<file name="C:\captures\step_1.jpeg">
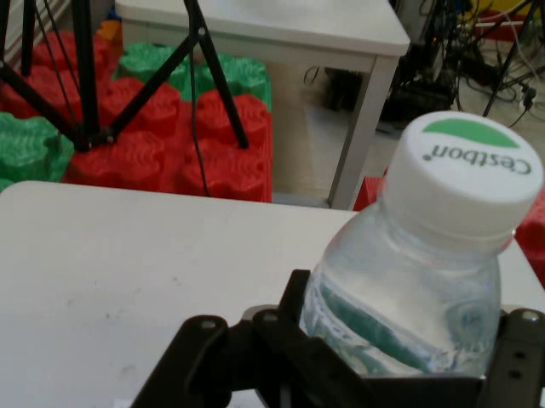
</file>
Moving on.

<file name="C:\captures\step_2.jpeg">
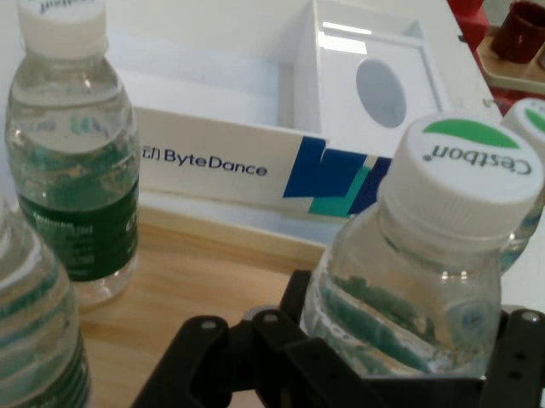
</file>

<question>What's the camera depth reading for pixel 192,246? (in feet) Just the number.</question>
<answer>1.2</answer>
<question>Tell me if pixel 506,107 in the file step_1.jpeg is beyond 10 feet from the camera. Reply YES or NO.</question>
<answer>NO</answer>
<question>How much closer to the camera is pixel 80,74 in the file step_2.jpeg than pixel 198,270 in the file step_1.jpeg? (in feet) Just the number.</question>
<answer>1.0</answer>
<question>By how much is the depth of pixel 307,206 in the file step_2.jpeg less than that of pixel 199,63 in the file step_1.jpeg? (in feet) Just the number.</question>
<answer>1.9</answer>
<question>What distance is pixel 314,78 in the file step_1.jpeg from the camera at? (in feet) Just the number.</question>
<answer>6.9</answer>
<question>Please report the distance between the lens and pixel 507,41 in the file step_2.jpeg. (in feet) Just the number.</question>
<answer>3.4</answer>
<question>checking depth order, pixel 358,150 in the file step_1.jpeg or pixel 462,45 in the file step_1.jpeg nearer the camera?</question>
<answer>pixel 358,150 in the file step_1.jpeg</answer>
